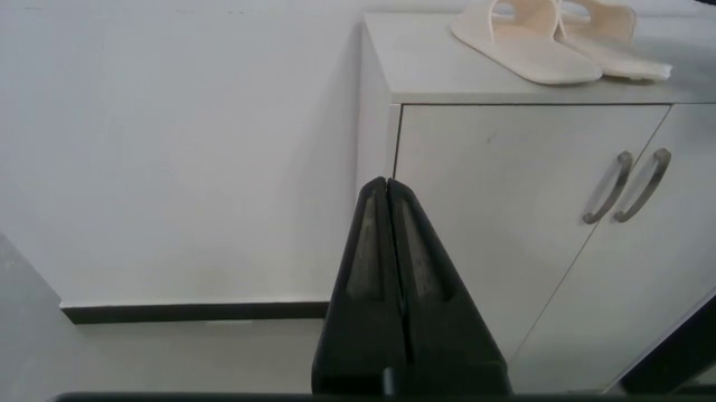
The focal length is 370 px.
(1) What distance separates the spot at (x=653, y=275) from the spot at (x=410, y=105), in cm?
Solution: 31.4 cm.
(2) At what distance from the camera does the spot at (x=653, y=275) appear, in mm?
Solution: 346 mm.
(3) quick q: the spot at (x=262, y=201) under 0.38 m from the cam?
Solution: No.
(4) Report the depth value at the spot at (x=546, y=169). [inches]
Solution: 9.7 in.
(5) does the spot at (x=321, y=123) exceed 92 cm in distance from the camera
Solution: No.
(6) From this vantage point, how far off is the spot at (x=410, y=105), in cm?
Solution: 21.2 cm.
